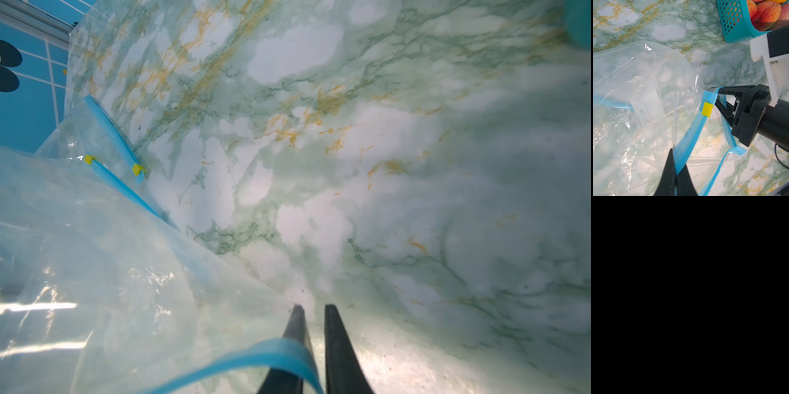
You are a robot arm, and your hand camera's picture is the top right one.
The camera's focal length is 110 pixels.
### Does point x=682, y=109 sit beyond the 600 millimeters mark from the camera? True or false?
False

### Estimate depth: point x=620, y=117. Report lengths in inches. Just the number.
8.7

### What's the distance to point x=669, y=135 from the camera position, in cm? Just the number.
26.0

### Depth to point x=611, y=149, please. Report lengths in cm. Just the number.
21.6

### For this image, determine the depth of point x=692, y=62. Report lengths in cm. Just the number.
28.1

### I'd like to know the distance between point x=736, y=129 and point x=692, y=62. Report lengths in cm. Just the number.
17.6

